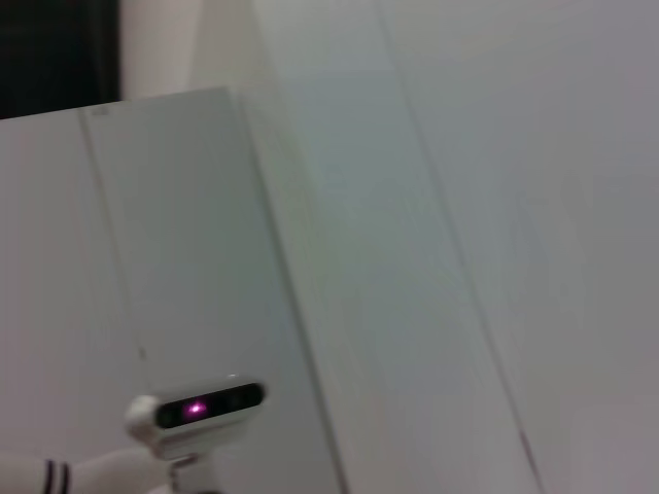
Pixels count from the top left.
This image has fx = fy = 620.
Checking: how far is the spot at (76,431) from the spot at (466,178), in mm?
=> 1168 mm
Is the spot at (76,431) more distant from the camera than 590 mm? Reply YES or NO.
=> YES
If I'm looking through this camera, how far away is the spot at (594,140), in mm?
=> 525 mm
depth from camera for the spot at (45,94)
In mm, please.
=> 5166 mm
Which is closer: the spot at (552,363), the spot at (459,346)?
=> The spot at (552,363)
